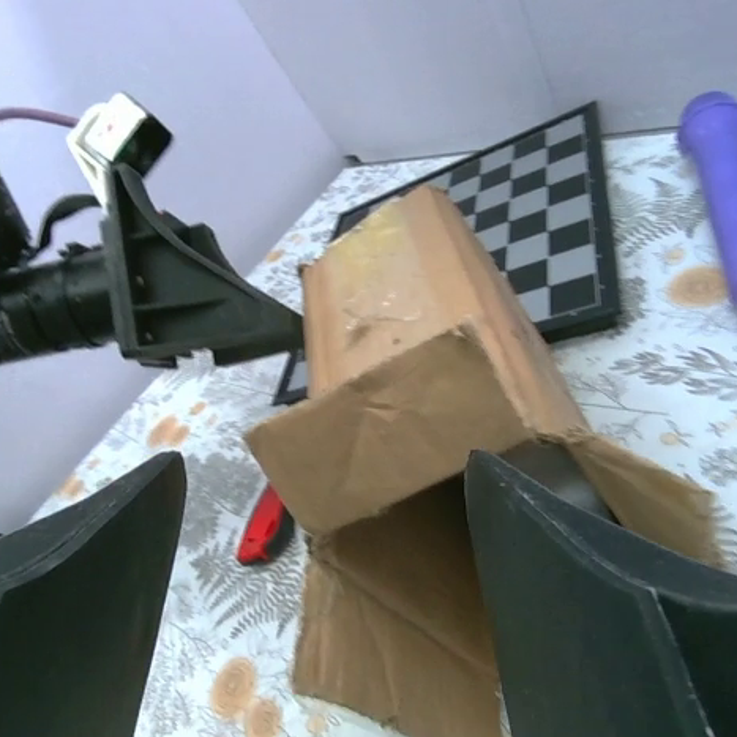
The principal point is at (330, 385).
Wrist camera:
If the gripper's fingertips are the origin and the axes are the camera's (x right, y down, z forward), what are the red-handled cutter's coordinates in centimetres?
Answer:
-4.6, 9.5, 33.1
